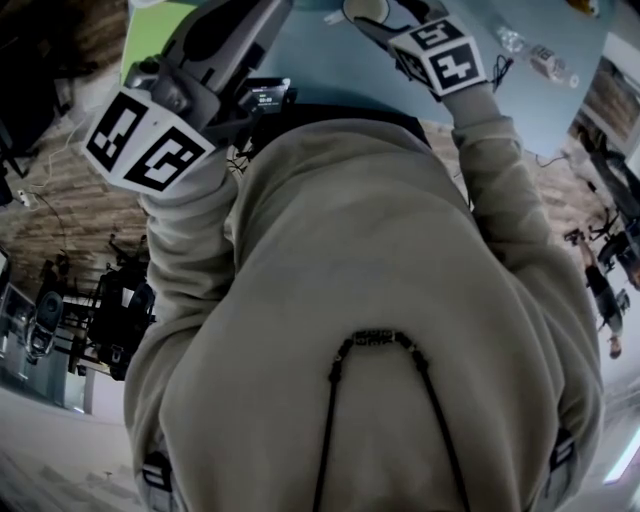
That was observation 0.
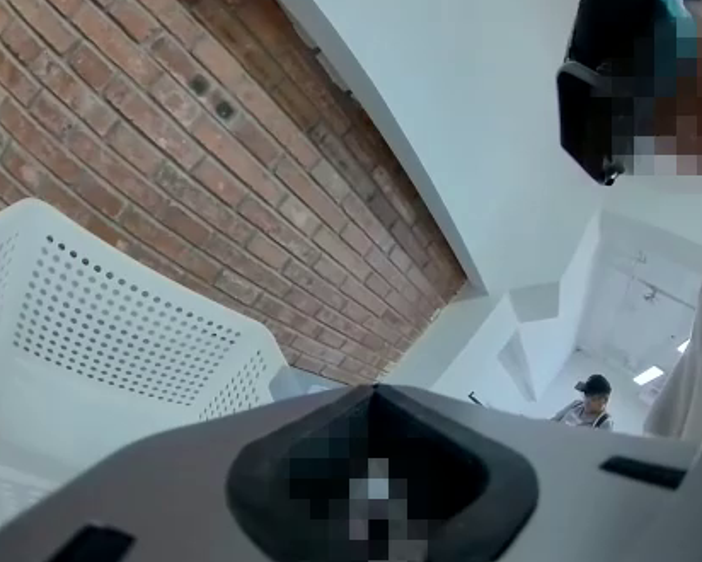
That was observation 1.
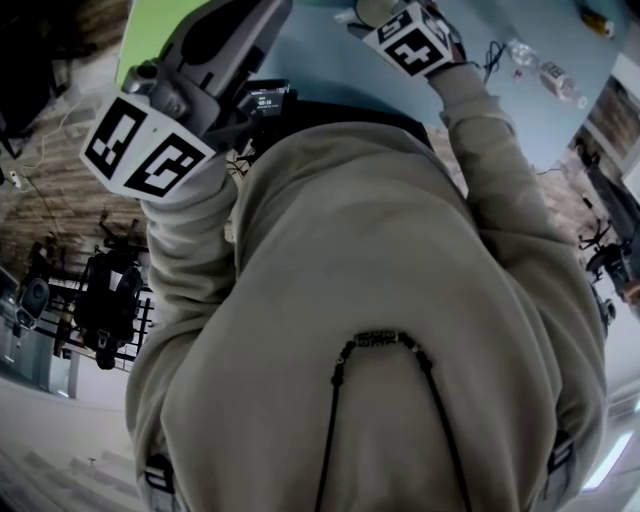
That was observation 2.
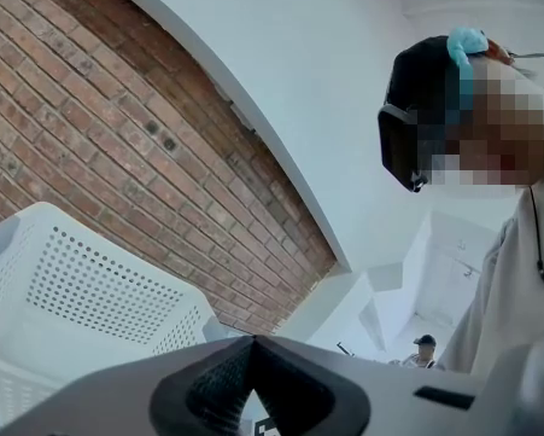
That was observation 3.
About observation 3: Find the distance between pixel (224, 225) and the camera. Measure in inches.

Approx. 25.4 inches

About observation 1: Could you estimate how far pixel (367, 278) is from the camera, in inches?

Approx. 31.7 inches

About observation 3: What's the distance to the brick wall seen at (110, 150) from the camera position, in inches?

Approx. 15.3 inches

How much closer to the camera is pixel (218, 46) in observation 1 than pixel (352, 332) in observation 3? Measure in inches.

63.9 inches

